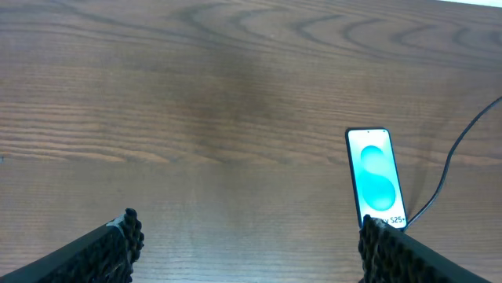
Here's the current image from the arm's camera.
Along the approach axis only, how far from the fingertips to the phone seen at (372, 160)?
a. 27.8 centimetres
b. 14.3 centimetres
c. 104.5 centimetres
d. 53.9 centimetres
a
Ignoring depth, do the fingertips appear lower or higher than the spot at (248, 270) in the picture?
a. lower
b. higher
b
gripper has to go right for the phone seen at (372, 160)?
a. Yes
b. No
a
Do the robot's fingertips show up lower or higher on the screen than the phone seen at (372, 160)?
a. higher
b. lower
b
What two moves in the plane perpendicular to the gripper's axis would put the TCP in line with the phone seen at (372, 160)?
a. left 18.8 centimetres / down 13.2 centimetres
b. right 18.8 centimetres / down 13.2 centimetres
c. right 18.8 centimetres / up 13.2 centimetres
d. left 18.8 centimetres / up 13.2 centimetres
b
